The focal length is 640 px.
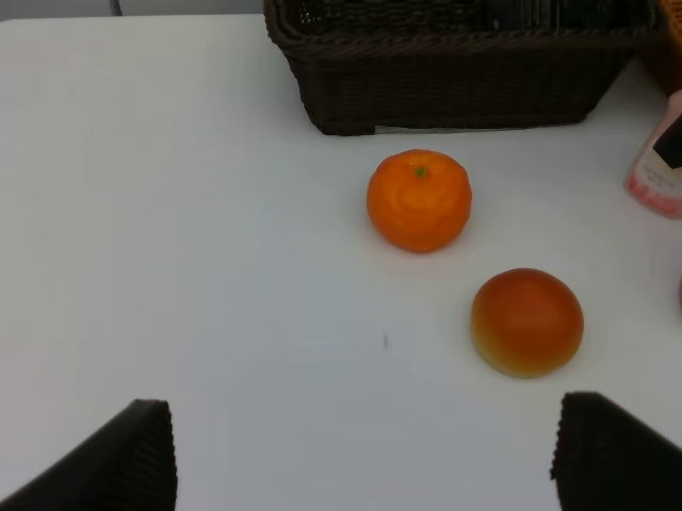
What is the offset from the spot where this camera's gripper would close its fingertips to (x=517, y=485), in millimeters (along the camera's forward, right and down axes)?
(219, 86, 89)

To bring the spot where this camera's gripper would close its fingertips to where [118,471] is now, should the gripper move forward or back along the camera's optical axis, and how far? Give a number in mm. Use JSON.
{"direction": "back", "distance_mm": 28}

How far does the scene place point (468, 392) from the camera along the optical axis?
0.375m

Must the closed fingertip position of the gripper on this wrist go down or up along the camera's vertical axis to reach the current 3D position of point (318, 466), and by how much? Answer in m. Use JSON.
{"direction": "down", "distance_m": 0.081}

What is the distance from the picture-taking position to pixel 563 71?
454mm

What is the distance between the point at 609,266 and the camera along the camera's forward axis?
16.99 inches

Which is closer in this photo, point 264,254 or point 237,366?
point 237,366

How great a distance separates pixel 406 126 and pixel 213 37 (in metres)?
0.201

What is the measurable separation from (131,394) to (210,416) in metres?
0.048

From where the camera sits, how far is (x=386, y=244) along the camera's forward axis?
44.0 cm

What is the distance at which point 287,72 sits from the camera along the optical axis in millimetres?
547

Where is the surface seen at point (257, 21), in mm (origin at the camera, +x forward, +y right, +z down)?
(588, -81, -215)

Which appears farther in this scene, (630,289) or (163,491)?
(630,289)

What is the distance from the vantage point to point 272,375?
37.9cm

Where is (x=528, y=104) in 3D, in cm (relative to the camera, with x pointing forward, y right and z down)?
(48.3, 13.4, -11.5)

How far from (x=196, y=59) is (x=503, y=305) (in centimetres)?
34.8

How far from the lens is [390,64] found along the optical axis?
0.441 meters

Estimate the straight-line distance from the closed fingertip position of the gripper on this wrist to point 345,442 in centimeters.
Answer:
24.2

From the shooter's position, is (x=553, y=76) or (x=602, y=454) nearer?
(x=602, y=454)

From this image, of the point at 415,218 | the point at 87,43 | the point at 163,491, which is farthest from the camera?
the point at 87,43

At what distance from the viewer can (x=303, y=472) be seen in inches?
13.60

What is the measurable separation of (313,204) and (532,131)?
18.7 centimetres

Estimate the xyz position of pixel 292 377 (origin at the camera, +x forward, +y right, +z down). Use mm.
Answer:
(378, -32, 69)

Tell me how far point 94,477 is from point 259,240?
1.155 ft

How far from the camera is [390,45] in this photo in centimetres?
42.6

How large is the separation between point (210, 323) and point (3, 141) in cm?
23.3

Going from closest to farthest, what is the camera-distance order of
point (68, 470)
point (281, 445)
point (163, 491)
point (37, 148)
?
point (68, 470), point (163, 491), point (281, 445), point (37, 148)
